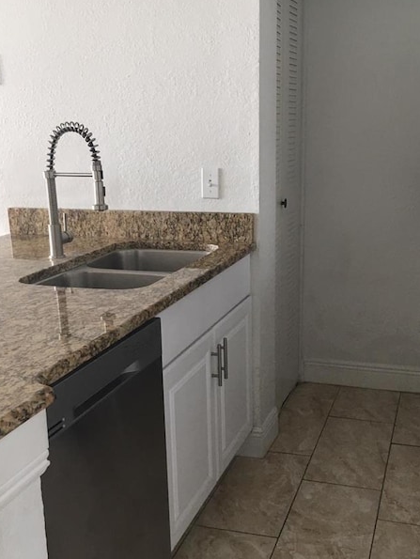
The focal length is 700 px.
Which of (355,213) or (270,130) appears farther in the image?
(355,213)

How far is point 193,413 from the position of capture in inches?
84.7

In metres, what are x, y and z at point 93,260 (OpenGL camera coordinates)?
(-0.42, 0.07, -2.57)

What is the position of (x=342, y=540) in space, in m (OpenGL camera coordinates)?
(0.45, -0.88, -2.30)

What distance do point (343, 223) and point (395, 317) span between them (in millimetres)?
551

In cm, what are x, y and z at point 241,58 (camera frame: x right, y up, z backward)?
(12, 80, -260)

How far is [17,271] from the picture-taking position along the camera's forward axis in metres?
2.26

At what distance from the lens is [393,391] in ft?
11.8

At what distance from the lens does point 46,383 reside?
1.32 meters

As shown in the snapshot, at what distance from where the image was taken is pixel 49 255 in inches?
100.0

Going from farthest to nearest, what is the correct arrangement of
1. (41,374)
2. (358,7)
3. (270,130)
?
(358,7) > (270,130) > (41,374)

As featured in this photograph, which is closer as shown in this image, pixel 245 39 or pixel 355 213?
pixel 245 39

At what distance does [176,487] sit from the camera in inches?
79.5

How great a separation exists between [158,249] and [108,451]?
1.30 metres

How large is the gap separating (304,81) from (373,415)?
5.44 feet

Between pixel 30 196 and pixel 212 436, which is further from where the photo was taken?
pixel 30 196

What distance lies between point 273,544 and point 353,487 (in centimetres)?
50

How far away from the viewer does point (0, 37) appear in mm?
2847

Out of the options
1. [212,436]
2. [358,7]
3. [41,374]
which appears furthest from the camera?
[358,7]

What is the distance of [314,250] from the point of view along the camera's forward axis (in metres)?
3.62

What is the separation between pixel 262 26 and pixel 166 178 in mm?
656

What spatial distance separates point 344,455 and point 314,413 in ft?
1.45

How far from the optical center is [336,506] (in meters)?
2.52
